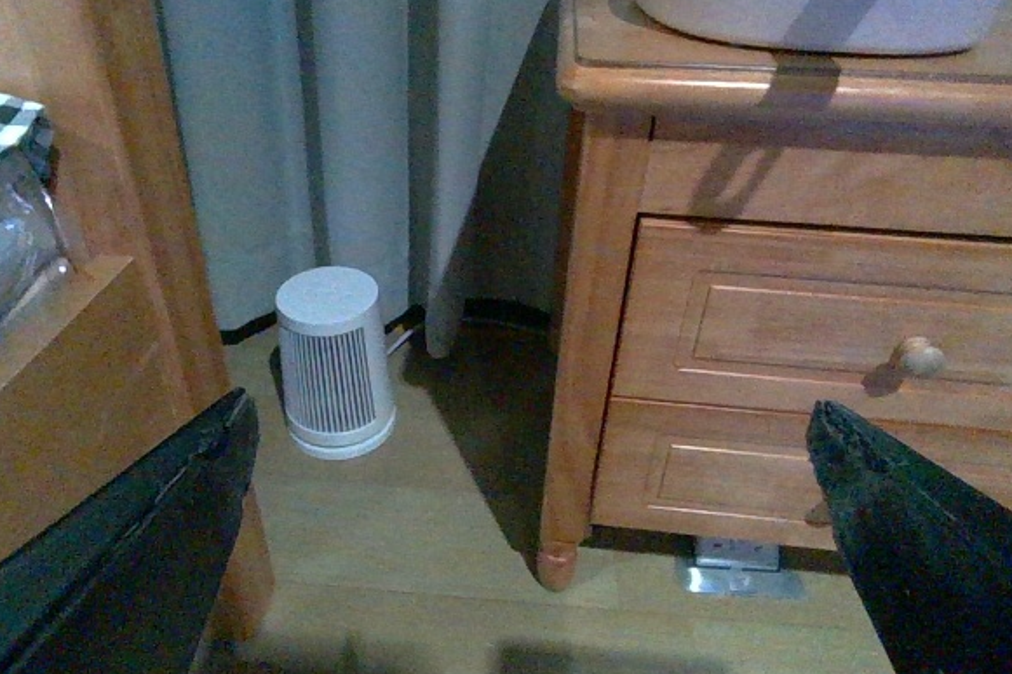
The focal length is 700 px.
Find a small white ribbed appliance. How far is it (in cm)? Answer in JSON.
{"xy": [340, 411], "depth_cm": 79.3}
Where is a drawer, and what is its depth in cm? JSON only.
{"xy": [758, 317], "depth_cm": 45.3}
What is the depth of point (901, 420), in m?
0.489
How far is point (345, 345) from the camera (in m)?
0.755
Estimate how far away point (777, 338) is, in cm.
46.1
